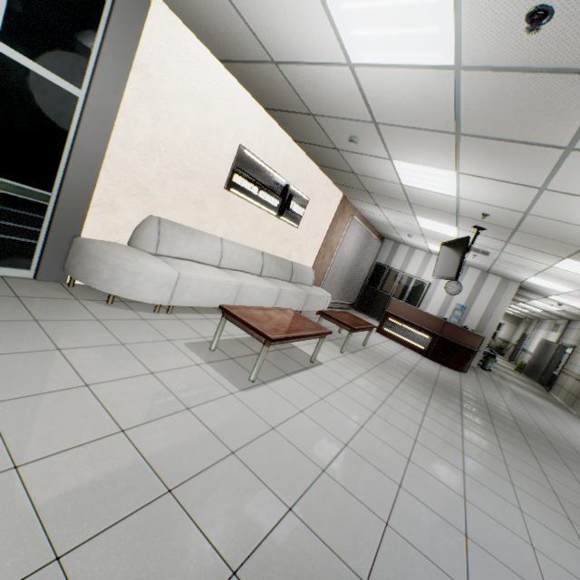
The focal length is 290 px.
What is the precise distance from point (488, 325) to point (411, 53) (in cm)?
1050

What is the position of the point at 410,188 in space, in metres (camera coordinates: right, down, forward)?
(2.26, -1.91, 5.43)

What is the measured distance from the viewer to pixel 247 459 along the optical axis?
6.47ft

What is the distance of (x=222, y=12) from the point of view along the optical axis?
2.88 m

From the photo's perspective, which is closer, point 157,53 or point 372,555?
point 372,555

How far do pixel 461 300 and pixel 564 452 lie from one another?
6572 mm

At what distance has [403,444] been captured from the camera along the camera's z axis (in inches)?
119

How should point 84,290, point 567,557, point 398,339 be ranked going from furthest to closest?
point 398,339 → point 84,290 → point 567,557

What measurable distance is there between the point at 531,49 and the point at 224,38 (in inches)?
117

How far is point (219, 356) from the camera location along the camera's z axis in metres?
3.24

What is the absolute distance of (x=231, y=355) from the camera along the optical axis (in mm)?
3387

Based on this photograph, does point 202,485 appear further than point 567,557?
No

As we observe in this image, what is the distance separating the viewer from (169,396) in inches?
89.0

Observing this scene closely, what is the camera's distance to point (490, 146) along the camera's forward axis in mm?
3211

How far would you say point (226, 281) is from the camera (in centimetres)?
436

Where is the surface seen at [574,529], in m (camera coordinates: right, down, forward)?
(2.71, 2.29, 2.77)

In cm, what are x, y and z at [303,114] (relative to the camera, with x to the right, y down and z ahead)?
(20, -261, 432)

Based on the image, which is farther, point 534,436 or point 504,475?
point 534,436

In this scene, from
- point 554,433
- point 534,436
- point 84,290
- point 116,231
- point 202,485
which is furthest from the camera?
point 554,433

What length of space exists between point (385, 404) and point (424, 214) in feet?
15.5

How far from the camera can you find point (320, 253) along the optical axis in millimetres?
8328

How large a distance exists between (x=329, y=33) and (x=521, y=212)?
3.97 metres

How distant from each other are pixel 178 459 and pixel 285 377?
1.78 m
